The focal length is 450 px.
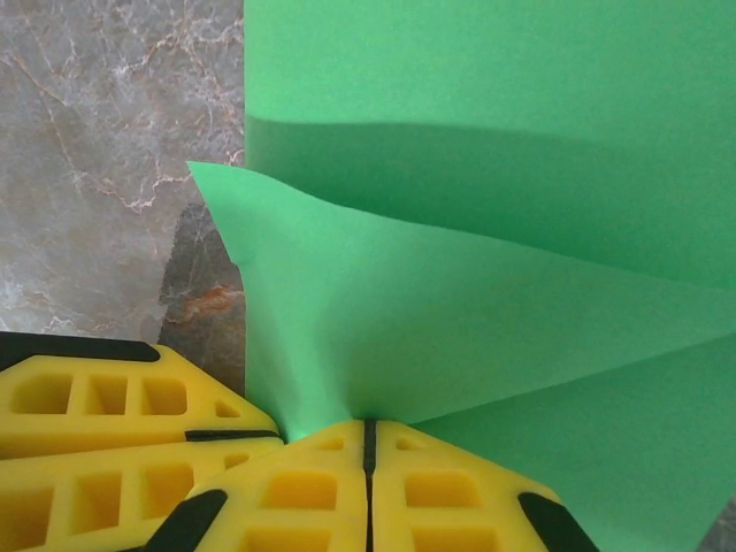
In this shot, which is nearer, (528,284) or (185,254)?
(528,284)

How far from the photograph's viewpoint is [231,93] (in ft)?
0.291

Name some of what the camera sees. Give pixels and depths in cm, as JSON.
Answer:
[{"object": "sheet", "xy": [483, 312], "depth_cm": 7.3}]

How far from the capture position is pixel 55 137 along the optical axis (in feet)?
0.406

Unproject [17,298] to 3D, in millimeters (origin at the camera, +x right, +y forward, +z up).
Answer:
(-136, 170, -10)

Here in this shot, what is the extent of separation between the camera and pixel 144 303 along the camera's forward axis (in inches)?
5.03

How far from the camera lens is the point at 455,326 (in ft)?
0.249

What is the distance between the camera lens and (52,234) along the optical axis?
0.142 meters

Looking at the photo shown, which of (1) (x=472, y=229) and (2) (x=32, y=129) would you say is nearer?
(1) (x=472, y=229)

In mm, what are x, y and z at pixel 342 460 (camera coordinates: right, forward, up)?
(-5, 72, -30)

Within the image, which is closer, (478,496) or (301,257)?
(478,496)

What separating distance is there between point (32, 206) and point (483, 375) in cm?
14.8

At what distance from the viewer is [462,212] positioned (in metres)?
0.072

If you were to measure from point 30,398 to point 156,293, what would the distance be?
3.9cm

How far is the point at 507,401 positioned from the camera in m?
0.079

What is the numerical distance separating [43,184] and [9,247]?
0.142ft

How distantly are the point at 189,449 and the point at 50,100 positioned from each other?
0.100 metres

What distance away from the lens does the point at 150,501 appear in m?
0.086
